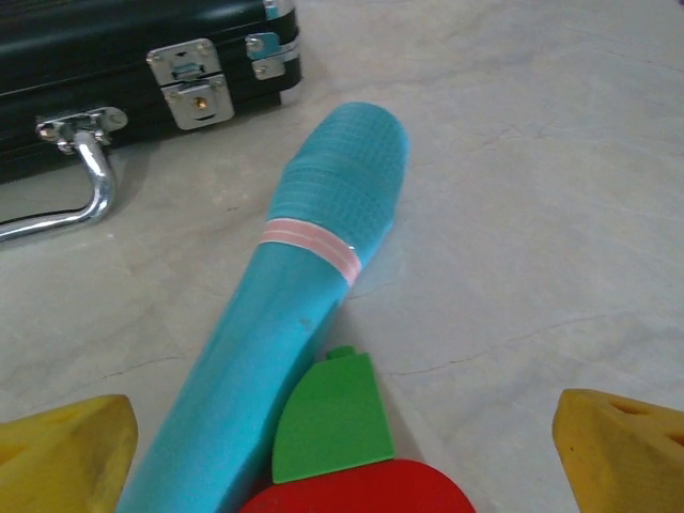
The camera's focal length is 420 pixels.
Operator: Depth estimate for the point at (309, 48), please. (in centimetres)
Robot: Roughly 25.1 cm from the viewpoint.
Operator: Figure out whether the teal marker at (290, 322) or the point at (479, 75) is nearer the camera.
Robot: It's the teal marker at (290, 322).
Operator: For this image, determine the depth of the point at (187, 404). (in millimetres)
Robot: It's 116 mm away.
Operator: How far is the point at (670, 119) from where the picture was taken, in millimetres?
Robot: Its depth is about 211 mm.
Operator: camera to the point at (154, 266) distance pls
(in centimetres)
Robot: Close to 17.6 cm.
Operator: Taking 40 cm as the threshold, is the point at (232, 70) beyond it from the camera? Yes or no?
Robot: No
